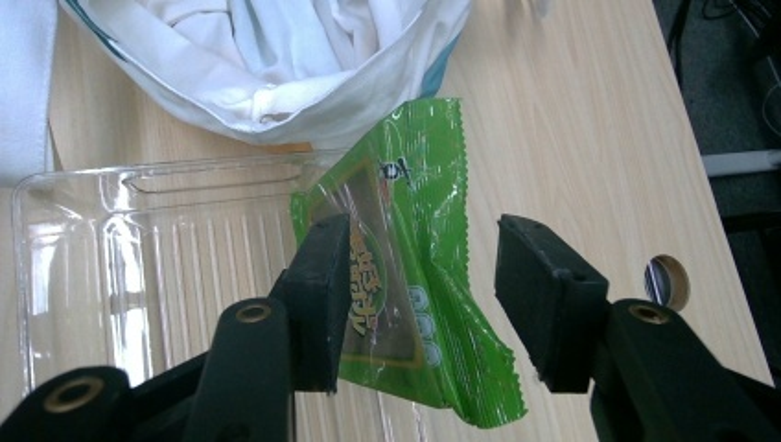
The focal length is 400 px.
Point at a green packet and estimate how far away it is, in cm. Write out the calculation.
Pixel: (424, 352)
Opposite edges: (370, 133), (427, 403)
Size in the image = √((427 − 370)² + (403 − 133)²) = 276 px
Physical size ≈ 10.3 cm
Distance from the camera = focal length × physical size ÷ size in the image = 400 × 10.3 ÷ 276 = 14.9 cm
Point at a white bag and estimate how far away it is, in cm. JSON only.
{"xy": [275, 70], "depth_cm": 26.0}
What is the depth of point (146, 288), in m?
0.236
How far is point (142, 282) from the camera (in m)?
0.235
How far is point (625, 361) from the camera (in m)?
0.060
